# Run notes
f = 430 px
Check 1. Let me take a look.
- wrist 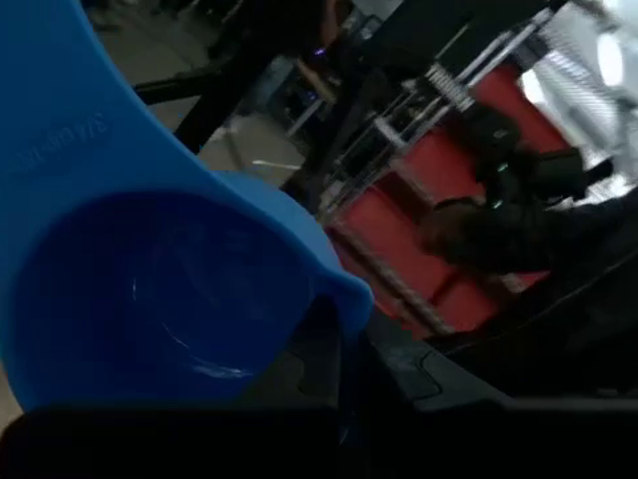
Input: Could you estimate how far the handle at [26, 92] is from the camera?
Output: ~9.3 centimetres
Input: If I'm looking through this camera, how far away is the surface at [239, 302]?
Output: ~13.9 centimetres
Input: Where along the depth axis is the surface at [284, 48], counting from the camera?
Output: ~53.2 centimetres
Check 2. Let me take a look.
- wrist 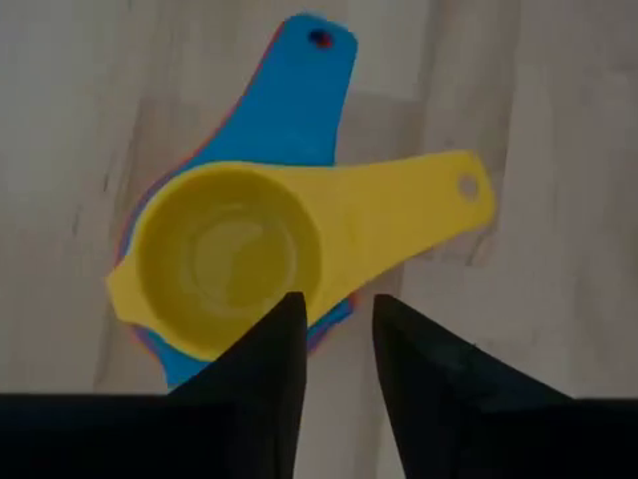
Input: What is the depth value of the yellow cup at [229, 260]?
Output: ~16.4 centimetres
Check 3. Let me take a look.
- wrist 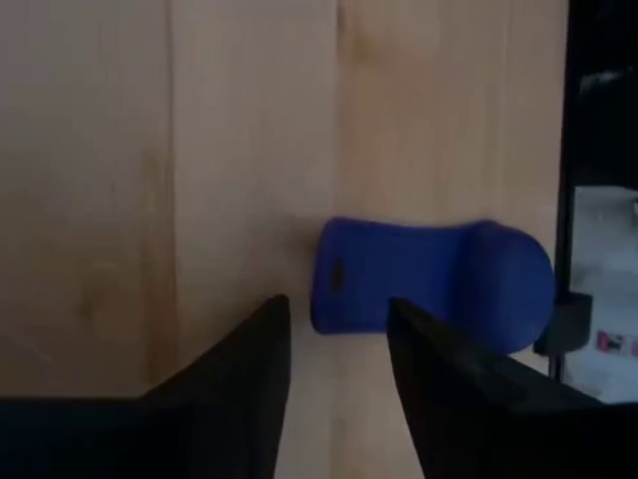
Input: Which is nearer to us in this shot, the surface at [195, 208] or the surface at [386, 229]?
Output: the surface at [195, 208]
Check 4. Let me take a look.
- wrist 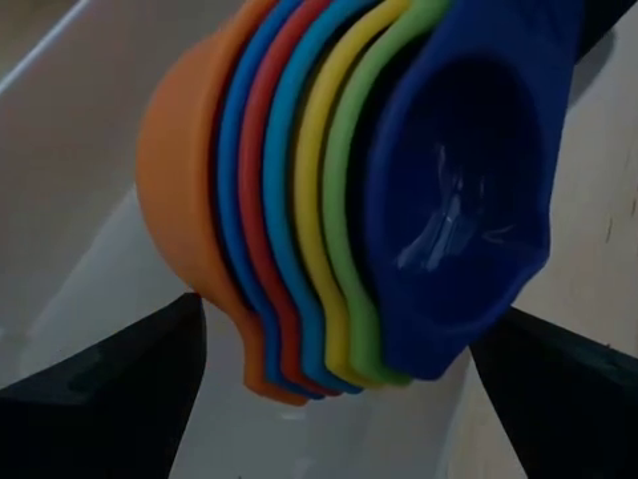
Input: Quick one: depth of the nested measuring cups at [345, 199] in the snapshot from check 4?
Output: ~6.6 centimetres
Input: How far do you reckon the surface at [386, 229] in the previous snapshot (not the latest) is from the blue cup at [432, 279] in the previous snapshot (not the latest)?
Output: ~2.4 centimetres
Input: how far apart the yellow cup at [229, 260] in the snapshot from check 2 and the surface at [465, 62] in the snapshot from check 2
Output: ~17.0 centimetres
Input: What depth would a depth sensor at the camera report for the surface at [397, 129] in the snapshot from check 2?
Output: ~22.8 centimetres
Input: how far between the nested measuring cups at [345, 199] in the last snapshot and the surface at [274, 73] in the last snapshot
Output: ~2.3 centimetres
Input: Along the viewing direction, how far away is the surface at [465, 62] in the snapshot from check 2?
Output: ~23.5 centimetres
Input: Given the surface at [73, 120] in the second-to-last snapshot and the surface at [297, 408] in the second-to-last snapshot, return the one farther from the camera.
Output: the surface at [297, 408] in the second-to-last snapshot
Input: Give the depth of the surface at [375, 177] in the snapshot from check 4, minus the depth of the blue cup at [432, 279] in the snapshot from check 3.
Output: -7.6 centimetres
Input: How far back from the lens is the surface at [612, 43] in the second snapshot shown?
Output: ~24.7 centimetres
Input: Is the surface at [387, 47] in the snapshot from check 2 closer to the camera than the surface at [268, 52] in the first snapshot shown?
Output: yes
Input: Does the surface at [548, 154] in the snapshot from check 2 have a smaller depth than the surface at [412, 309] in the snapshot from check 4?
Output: no
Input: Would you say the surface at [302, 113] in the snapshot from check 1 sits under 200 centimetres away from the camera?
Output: no
